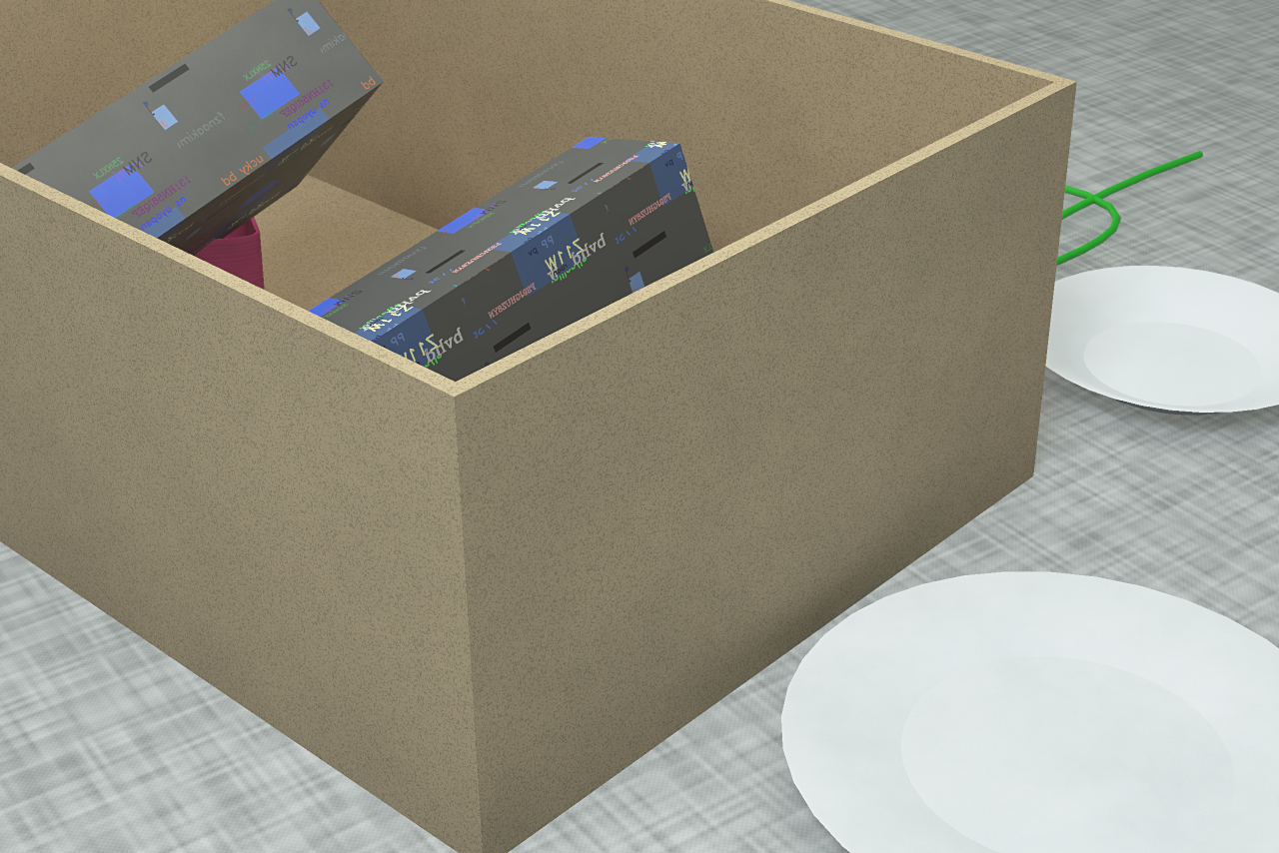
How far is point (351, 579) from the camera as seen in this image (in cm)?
79.7

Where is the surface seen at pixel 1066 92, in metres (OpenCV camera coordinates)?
(0.201, -0.157, 0.950)

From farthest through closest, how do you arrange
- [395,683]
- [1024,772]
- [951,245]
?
[951,245]
[1024,772]
[395,683]

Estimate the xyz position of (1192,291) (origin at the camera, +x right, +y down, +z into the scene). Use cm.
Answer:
(33.2, -8.1, 121.5)

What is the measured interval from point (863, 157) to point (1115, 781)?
14.25 inches

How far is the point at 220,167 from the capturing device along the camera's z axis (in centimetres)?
97.8

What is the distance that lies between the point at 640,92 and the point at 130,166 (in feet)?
1.030

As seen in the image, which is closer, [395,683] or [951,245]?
[395,683]

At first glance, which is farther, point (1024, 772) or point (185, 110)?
point (185, 110)

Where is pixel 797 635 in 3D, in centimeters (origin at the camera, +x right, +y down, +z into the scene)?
(7.3, 9.7, 93.8)

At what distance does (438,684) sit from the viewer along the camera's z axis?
783 millimetres

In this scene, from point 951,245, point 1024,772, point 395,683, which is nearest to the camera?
point 395,683

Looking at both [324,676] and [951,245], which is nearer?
[324,676]

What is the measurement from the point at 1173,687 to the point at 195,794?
431mm

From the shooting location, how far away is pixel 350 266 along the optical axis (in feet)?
4.198

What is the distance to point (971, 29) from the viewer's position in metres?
1.654

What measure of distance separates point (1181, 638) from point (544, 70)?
510 mm

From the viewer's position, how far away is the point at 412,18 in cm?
126.0

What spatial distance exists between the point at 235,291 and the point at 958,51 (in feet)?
1.314

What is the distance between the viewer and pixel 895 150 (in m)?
1.035

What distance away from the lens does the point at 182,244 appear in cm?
103.3

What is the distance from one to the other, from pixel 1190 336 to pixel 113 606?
0.634 meters

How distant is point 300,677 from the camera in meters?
0.857
